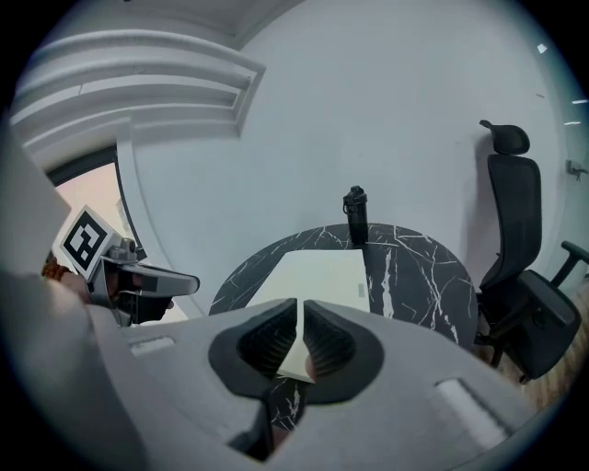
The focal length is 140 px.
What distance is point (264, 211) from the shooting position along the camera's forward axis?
1336mm

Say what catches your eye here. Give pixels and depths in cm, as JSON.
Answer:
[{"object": "board", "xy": [322, 276], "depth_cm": 30.5}]

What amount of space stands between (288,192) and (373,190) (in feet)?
2.094

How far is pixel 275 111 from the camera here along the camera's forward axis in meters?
0.894

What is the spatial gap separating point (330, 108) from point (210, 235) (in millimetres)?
1277

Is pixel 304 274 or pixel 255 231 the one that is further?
pixel 255 231

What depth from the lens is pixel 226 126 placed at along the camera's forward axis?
1.117 meters

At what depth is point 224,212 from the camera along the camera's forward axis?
1135 mm

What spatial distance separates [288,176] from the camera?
3.459ft

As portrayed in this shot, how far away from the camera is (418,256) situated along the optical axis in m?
0.345

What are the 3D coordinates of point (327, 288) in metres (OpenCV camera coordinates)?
(0.063, 0.114, 0.265)

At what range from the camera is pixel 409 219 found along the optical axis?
26.85 inches

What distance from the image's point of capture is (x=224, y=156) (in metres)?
1.121

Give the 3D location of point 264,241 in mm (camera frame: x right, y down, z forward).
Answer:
(-317, 94, 1372)

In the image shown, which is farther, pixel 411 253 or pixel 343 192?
pixel 343 192

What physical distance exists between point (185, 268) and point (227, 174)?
883 mm

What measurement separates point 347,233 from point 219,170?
1.177m

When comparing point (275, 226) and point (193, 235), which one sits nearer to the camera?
point (193, 235)
